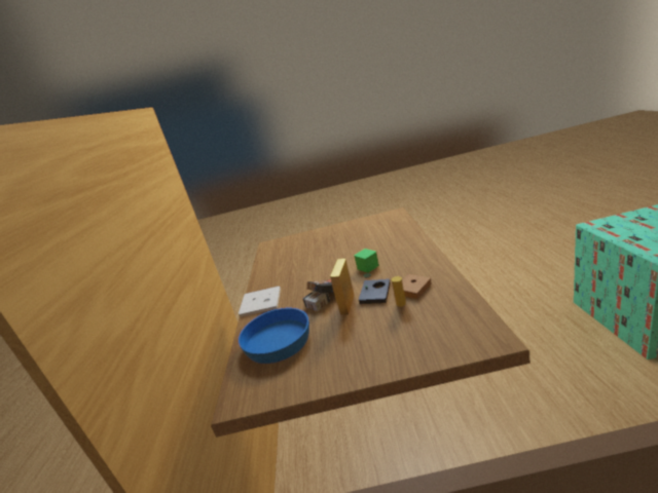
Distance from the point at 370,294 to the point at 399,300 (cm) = 7.7
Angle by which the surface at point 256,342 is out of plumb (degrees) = 89
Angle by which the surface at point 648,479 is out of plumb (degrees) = 0
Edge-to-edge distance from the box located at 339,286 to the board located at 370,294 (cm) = 1.7
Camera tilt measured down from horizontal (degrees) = 23
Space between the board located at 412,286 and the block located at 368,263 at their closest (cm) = 11.5
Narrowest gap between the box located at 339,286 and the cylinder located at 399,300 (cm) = 9.9
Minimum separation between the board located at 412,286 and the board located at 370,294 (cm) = 1.6
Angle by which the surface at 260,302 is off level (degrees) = 1
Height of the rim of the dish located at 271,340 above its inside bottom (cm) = 2.7
